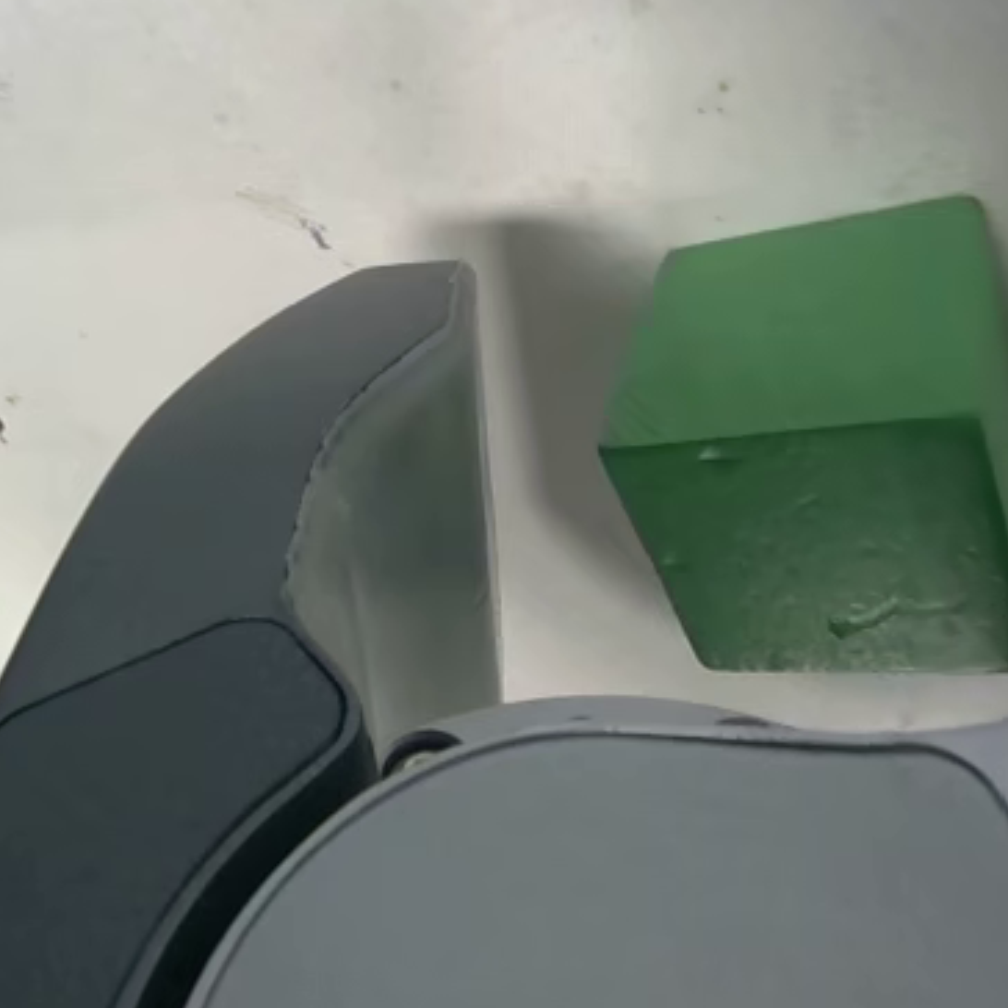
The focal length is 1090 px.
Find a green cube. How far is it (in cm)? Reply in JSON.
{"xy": [812, 452], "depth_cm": 11.0}
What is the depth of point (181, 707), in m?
0.070
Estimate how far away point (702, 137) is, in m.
0.135
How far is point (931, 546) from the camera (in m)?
0.112
